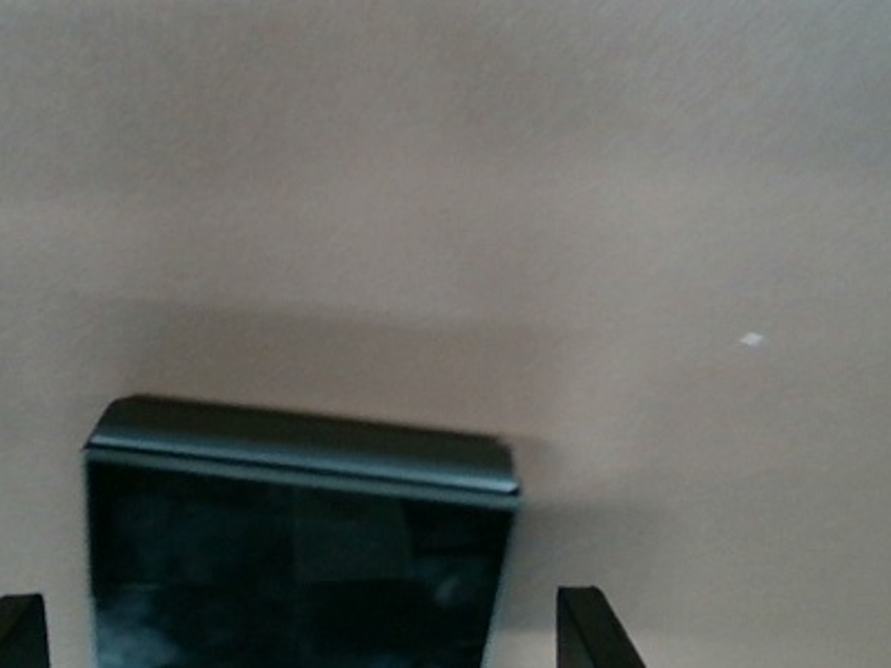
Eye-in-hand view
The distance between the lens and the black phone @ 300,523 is 14.3 cm.
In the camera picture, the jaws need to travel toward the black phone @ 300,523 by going up.
